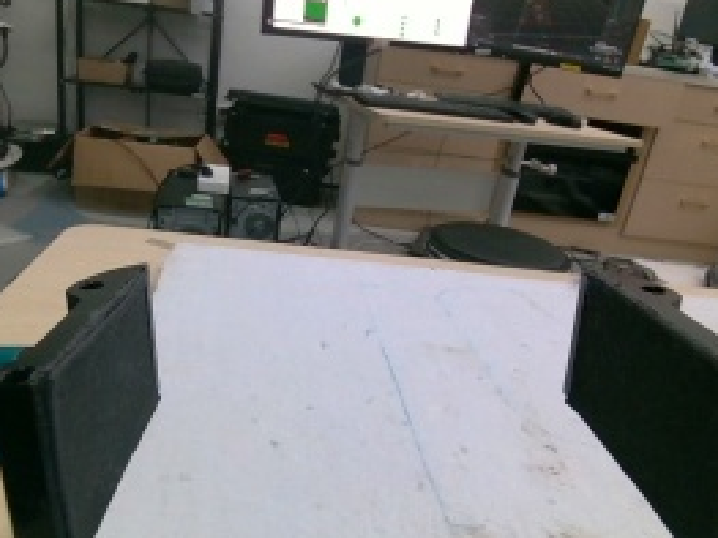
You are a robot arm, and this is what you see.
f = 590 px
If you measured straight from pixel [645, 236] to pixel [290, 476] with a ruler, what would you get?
That's roughly 313 centimeters.
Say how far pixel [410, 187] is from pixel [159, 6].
About 168 centimeters apart.
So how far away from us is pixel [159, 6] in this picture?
It's about 279 centimeters away.
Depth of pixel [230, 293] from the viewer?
Around 36 centimeters.
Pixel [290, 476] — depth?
Its depth is about 22 centimeters.
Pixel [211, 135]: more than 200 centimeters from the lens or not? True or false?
True
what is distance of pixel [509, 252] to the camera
It's 130 centimeters away.
